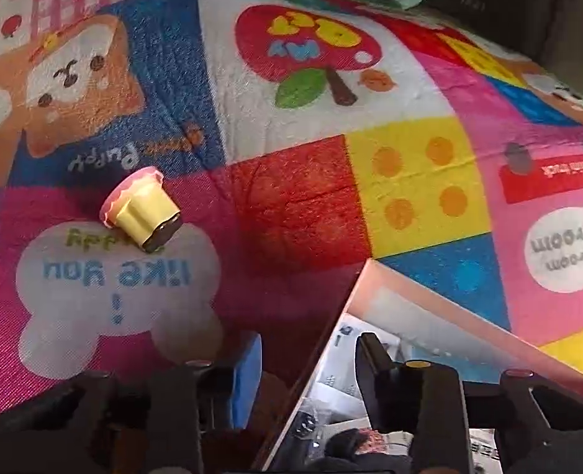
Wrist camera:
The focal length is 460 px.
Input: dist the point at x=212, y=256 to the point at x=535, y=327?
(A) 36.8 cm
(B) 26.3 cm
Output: B
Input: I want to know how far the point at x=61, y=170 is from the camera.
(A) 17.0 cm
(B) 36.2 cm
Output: B
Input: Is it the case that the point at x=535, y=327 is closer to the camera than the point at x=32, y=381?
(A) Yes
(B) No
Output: B
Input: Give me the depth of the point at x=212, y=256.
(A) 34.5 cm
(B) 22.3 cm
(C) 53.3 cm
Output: A
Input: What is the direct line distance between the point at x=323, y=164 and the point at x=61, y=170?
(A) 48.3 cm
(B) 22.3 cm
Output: B
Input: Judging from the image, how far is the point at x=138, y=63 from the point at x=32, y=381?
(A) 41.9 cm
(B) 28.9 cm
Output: B
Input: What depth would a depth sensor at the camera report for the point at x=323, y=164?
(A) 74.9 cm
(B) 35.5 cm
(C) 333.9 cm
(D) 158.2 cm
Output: B
